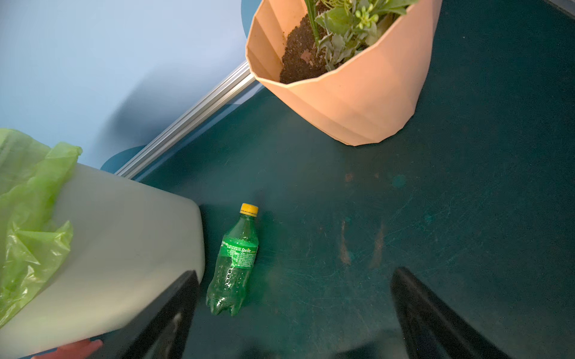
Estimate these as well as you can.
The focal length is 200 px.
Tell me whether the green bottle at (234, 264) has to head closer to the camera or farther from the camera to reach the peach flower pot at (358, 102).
closer
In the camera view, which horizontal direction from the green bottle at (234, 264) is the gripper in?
right
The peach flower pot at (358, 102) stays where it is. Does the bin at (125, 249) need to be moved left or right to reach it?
right
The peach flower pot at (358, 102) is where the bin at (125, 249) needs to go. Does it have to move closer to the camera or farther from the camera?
closer
